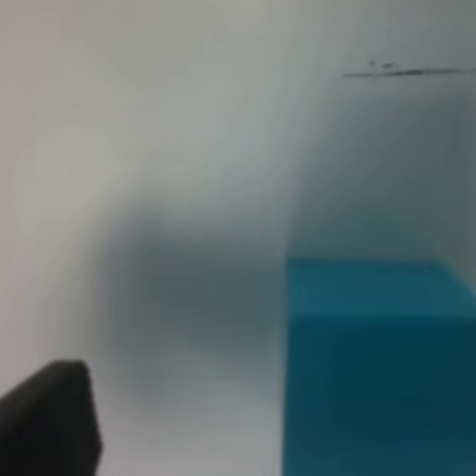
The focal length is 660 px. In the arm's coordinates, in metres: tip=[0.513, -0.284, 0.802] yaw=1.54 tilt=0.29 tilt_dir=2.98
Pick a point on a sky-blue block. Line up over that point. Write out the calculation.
Sky-blue block: at (392, 340)
Spot straight below the gripper: (340, 374)
Error right in the image ≈ 0.010 m
Error up in the image ≈ 0.006 m
Image right, in the arm's axes = (cos(yaw), sin(yaw)) = (cos(1.54), sin(1.54)) = (0.031, 1.000)
Image up, in the arm's axes = (-sin(yaw), cos(yaw)) = (-1.000, 0.031)
Move = error right × image right + error up × image up = 0.010 × (0.031, 1.000) + 0.006 × (-1.000, 0.031) = (-0.006, 0.010) m
Goal = tip + move = (0.513, -0.284) + (-0.006, 0.010) = (0.507, -0.274) m
Distance to move = √((-0.006)² + 0.010²) = 0.012 m
Lined up already (within 0.02 m)? 0.012 < 0.02, so yes
